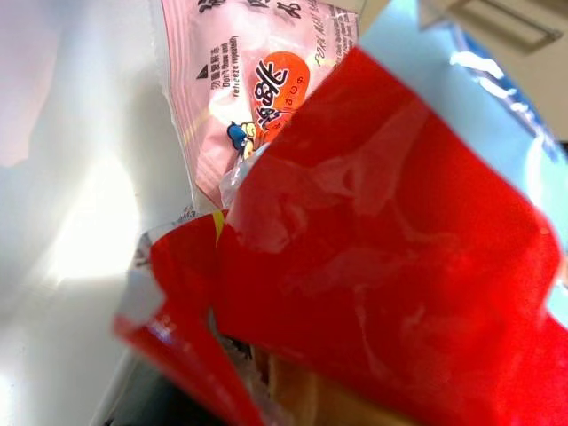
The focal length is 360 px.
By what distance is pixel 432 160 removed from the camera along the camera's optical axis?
0.225 ft

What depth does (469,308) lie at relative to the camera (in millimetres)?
61

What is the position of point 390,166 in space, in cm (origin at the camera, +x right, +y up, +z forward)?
(2.0, 0.9, 7.1)

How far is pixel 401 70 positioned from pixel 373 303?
0.048m

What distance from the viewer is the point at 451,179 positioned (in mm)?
67

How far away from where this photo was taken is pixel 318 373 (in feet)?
0.224

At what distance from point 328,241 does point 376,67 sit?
39 millimetres

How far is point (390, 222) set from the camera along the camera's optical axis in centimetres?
6.8

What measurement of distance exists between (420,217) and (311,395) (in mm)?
39

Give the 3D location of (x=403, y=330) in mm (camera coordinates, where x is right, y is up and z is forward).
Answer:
(20, -21, 63)

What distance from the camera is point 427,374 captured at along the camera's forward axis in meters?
0.061

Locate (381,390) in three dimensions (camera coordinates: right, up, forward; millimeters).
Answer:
(17, -32, 64)

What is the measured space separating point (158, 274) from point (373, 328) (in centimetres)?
4.3

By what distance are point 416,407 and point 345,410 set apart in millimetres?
13

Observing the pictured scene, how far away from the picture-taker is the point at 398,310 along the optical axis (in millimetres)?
64

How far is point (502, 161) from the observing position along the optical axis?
2.64 inches

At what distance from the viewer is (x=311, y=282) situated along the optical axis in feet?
0.232

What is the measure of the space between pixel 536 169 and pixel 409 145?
0.024 m
